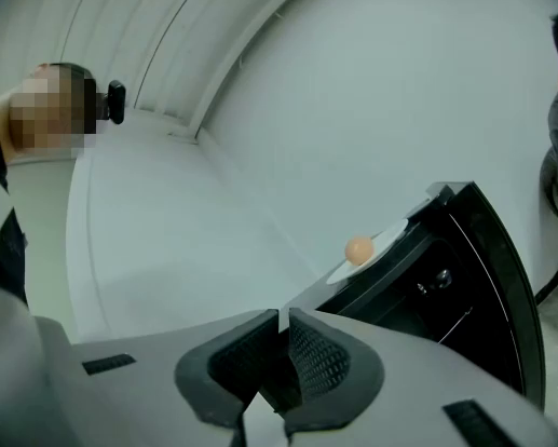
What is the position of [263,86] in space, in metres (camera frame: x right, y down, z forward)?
(-0.121, -1.030, 1.028)

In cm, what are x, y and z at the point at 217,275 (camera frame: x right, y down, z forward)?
(-28.7, 24.2, 71.3)

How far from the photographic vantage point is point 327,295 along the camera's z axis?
213 millimetres

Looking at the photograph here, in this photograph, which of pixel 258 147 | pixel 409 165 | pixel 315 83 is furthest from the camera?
pixel 258 147

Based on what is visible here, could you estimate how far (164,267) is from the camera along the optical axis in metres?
0.585

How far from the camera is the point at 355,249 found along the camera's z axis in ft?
0.713

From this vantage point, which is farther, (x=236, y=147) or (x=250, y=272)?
(x=236, y=147)

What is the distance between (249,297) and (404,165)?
95.2 centimetres

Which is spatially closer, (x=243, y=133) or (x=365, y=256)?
(x=365, y=256)

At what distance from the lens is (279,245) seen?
1.019 metres

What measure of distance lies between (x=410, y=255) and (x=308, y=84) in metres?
1.130

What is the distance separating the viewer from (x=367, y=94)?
65.8 cm

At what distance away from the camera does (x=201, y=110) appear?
1347mm

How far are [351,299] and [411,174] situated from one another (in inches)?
28.85

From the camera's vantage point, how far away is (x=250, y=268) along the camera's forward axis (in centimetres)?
86.4

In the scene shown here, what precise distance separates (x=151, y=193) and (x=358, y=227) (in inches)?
44.49

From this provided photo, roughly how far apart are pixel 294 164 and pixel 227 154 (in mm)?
662

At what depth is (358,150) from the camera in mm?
726

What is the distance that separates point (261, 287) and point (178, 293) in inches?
15.95

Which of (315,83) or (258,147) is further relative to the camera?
(258,147)

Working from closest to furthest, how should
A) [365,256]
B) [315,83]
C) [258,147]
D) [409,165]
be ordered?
[365,256]
[409,165]
[315,83]
[258,147]

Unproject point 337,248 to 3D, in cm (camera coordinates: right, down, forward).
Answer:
(30.9, 13.4, 82.6)

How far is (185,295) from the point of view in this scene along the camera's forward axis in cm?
55.9
